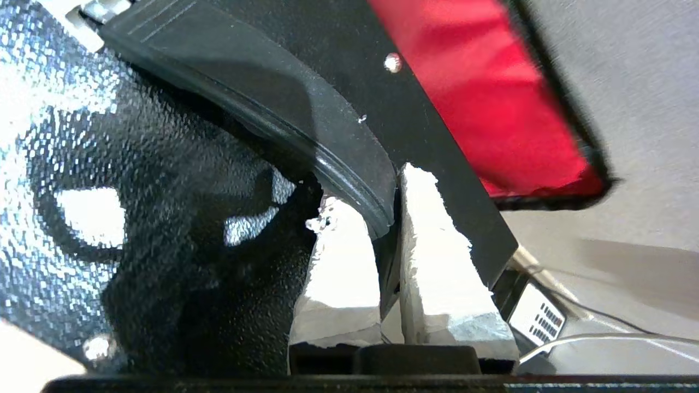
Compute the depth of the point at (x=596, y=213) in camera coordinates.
30.8 cm
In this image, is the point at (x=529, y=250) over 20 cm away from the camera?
Yes
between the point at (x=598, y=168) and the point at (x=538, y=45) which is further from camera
The point at (x=598, y=168)
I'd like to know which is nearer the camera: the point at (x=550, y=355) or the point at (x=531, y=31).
The point at (x=531, y=31)
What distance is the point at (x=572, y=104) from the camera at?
22.0 cm
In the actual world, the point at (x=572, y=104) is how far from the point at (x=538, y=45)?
4.9 cm
